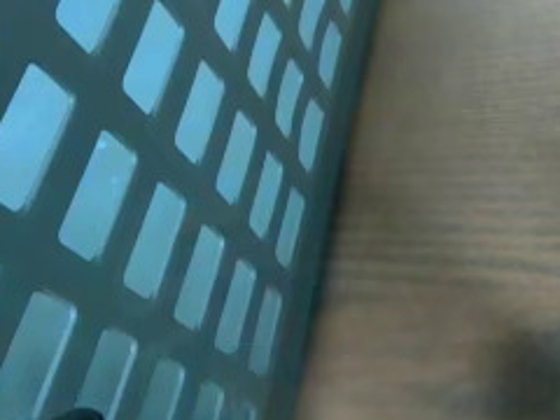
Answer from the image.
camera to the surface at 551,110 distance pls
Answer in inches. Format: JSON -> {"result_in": 11.2}
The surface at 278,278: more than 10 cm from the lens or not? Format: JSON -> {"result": true}
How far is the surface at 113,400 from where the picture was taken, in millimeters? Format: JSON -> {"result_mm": 172}
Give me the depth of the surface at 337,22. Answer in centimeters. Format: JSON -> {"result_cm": 28.2}
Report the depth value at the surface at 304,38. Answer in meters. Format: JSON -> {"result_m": 0.254}
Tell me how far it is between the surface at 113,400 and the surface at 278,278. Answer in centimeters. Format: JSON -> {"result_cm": 8.2}
